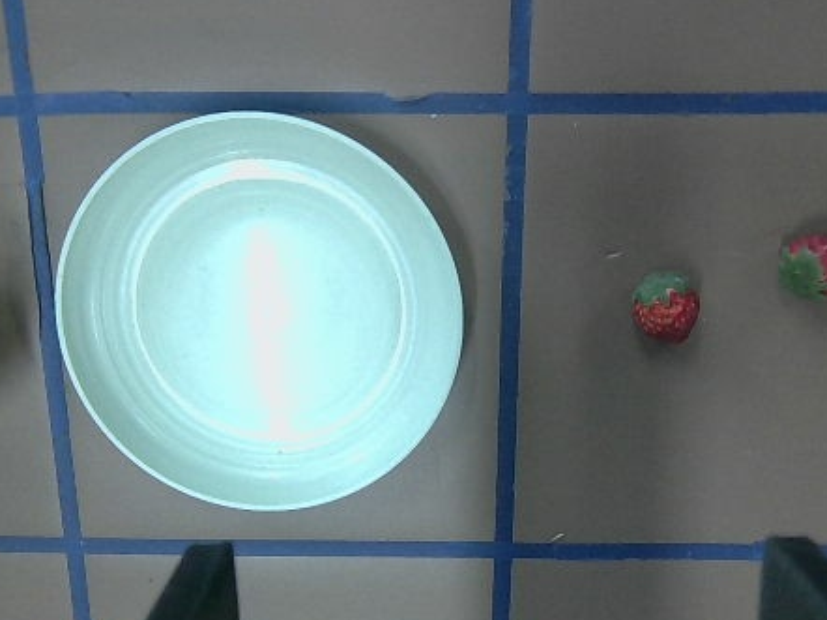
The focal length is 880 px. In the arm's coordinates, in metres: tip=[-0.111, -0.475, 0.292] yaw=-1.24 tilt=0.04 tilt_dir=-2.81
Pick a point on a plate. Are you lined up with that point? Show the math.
Plate: pixel (259, 291)
Where the gripper would land: (468, 279)
Offset right in the picture ≈ -0.106 m
Offset up in the picture ≈ -0.003 m
Picture right, in the arm's axes = (cos(yaw), sin(yaw)) = (cos(-1.24), sin(-1.24)) = (0.325, -0.946)
Picture up, in the arm's axes = (-sin(yaw), cos(yaw)) = (0.946, 0.325)
Move = offset right × picture right + offset up × picture up = -0.106 × (0.325, -0.946) + (-0.003) × (0.946, 0.325) = (-0.037, 0.099) m
Goal = tip + move = (-0.111, -0.475) + (-0.037, 0.099) = (-0.148, -0.376) m
Length of the move = √((-0.037)² + 0.099²) = 0.106 m
Lined up (within 0.02 m)? 0.106 ≥ 0.02, so no
